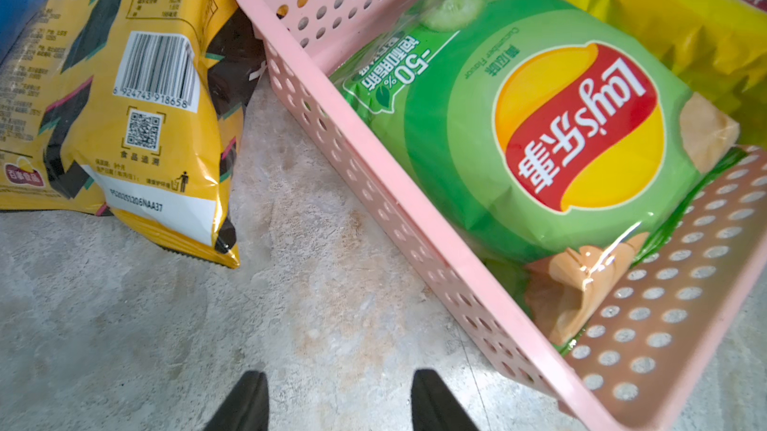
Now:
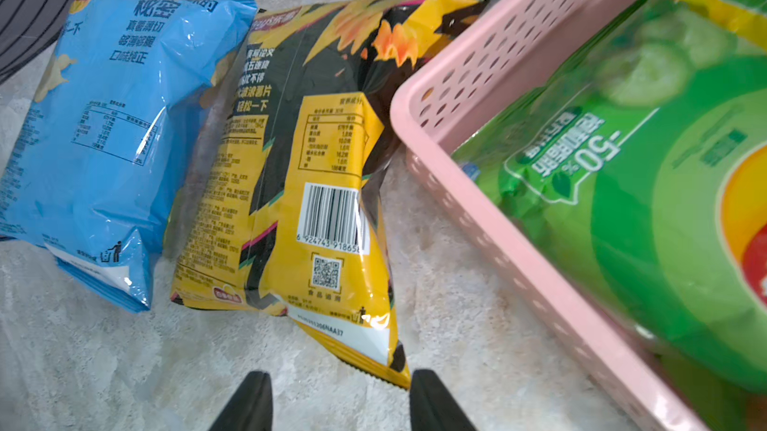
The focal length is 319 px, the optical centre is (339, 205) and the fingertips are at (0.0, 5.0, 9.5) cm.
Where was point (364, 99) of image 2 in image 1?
out of view
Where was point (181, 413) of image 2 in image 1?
out of view
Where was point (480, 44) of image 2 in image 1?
out of view
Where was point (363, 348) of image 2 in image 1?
[185, 226]
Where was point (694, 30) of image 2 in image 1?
out of view
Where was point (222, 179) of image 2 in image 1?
[35, 36]
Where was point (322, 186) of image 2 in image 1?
[149, 34]
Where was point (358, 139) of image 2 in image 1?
out of view
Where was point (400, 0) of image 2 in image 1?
out of view
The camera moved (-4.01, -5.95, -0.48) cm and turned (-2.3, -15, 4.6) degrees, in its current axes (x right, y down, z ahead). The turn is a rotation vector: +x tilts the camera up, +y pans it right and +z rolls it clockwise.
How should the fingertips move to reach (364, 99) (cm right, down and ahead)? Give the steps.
Same point in image 1: out of view, so can't triangulate
Depth by eye ≈ 15.2 cm
Right of the camera ≈ 1.2 cm
Down from the camera ≈ -4.7 cm
From the fingertips = (right, down, depth) − fingertips = (1.2, -4.7, 15.2) − (0.0, 5.0, 9.5) = (1.2, -9.7, 5.7) cm
Would closing now pinch that exact spot? no
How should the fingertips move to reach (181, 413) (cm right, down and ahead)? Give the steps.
Same point in image 1: out of view, so can't triangulate
Depth by eye ≈ 21.9 cm
Right of the camera ≈ -10.9 cm
Down from the camera ≈ 13.4 cm
From the fingertips = (right, down, depth) − fingertips = (-10.9, 13.4, 21.9) − (0.0, 5.0, 9.5) = (-10.9, 8.4, 12.4) cm
Would closing now pinch that exact spot? no
